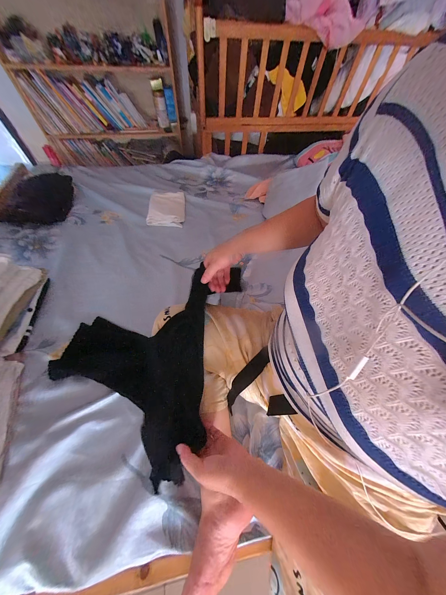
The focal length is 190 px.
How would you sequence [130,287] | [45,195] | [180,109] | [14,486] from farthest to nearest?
[180,109], [45,195], [130,287], [14,486]

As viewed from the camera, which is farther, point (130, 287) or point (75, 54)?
point (75, 54)

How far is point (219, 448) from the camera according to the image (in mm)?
319

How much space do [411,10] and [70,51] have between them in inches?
60.64

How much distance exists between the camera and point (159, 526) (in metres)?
0.362

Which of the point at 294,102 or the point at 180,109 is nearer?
the point at 294,102

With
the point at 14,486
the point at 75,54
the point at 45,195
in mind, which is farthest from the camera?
the point at 75,54

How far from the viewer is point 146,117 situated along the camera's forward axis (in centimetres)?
116.6

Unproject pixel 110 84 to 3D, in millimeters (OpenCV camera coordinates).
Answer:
(-614, -1162, 1027)

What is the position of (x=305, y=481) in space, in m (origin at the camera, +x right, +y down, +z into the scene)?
(0.147, 0.328, 0.335)

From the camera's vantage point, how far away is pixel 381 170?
174mm

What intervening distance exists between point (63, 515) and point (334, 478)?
521 millimetres

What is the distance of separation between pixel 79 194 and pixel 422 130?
1.100 m

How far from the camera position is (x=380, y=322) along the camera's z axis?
0.173 m

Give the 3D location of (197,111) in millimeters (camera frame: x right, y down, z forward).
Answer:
(-151, -1115, 1128)

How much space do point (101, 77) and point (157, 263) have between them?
1.136 metres

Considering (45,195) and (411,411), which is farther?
(45,195)

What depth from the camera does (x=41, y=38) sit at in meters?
0.897

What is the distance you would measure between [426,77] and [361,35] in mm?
1271

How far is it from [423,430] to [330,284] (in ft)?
0.476

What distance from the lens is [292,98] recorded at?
36.48 inches

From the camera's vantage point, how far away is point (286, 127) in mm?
1011

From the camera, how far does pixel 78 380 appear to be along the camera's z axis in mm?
488
